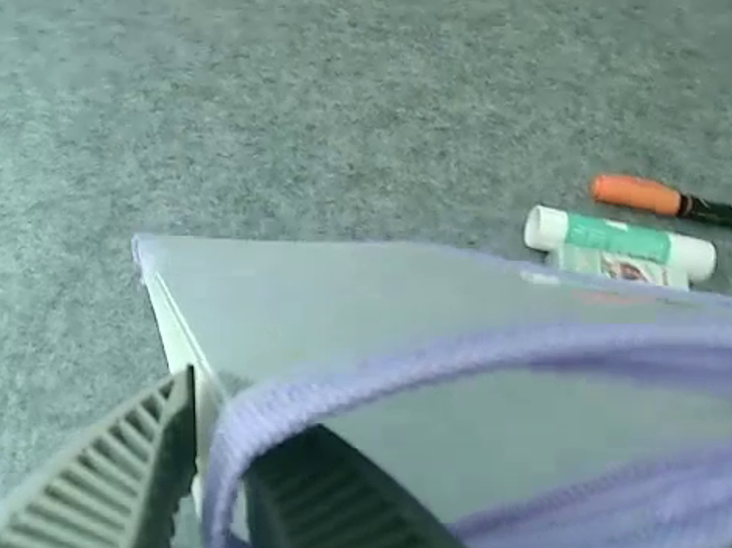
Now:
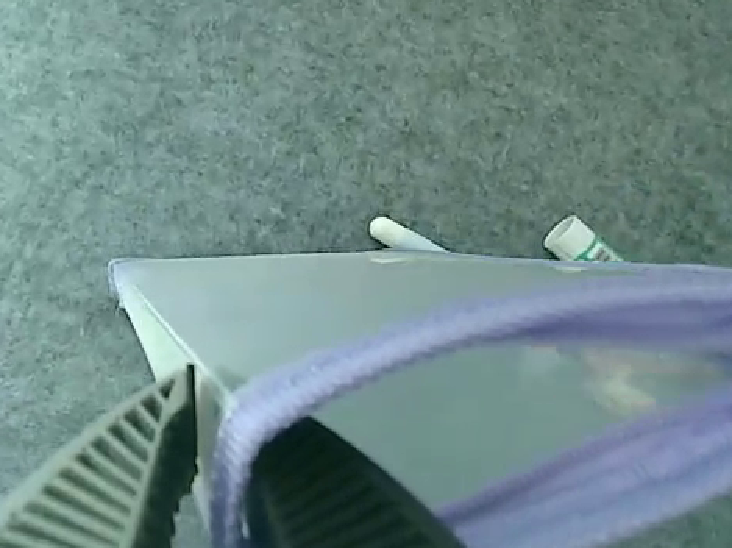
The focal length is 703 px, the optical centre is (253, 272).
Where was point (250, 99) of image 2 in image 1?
[199, 187]
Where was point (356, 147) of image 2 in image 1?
[312, 200]
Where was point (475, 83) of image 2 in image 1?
[405, 118]
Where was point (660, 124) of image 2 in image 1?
[594, 104]
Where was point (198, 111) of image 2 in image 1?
[154, 210]
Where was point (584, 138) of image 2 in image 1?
[526, 135]
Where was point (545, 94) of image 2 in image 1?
[474, 109]
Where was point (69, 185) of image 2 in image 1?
[45, 307]
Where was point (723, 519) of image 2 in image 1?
out of view
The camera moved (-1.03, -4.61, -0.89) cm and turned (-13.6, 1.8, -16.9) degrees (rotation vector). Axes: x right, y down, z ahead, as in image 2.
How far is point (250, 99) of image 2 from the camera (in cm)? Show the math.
Match in image 1: (199, 187)
Lens distortion: small
With the camera's turn undone = (199, 187) rotated by (13.6, -1.8, 16.9) degrees = (227, -5)
Disparity in y = -5 - 99 = -104 px
Pixels from centre = -5 - 272 = -277 px
Depth = (focal length · move down - pixels from centre · move ahead) / disparity = (703 · (-4.61) - (-277) · (-0.89)) / (-104) = (-3240.83 - 246.53) / (-104) = -3487.36 / (-104) = 33.5 cm
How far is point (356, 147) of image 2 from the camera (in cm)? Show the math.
Match in image 1: (312, 200)
Lens distortion: small
With the camera's turn undone = (312, 200) rotated by (13.6, -1.8, 16.9) degrees = (337, 45)
Disparity in y = 45 - 147 = -102 px
Pixels from centre = 45 - 272 = -227 px
Depth = (focal length · move down - pixels from centre · move ahead) / disparity = (703 · (-4.61) - (-227) · (-0.89)) / (-102) = (-3240.83 - 202.03) / (-102) = -3442.86 / (-102) = 33.8 cm
